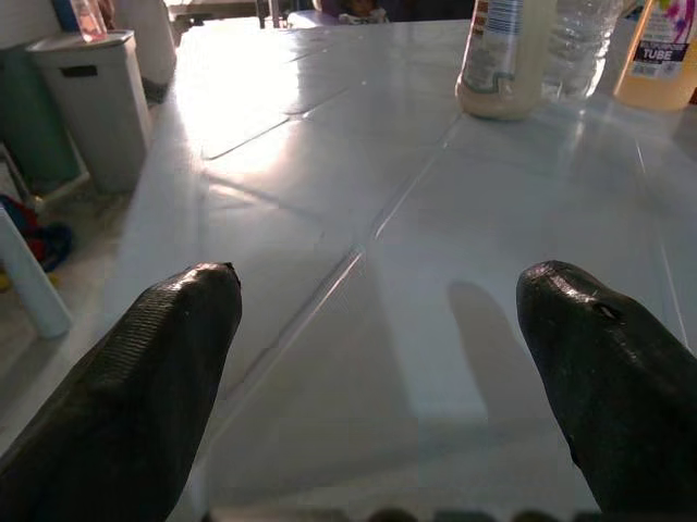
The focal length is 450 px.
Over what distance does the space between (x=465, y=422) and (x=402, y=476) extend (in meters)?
0.022

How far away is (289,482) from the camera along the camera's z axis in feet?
0.317

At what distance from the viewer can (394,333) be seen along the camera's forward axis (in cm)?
13.5

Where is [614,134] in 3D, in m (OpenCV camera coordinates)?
(0.174, -0.083, 0.293)

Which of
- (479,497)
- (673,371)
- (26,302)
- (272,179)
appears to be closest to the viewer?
(673,371)

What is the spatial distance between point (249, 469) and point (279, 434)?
1.0cm

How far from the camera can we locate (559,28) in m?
0.317

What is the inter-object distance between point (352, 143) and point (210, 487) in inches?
8.59

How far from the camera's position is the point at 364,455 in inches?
4.04

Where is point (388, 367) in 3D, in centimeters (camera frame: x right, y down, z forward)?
(1.0, 3.0, 12.4)

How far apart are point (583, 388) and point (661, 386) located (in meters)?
0.016

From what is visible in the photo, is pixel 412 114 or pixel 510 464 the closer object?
pixel 510 464

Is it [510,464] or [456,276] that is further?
[456,276]

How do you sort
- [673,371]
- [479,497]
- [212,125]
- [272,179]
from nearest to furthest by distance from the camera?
[673,371] → [479,497] → [272,179] → [212,125]

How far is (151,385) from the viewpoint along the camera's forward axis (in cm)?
6.2

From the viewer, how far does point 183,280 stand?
0.084m

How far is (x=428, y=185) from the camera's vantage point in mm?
224

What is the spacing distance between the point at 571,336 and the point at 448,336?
0.057m

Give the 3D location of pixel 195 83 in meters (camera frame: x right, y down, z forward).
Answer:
(-0.143, -0.160, 0.403)

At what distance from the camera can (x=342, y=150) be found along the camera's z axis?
0.264 metres

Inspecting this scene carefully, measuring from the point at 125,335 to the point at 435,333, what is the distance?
9.1 cm

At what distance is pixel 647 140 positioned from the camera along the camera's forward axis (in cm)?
28.3

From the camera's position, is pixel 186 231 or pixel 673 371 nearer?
pixel 673 371
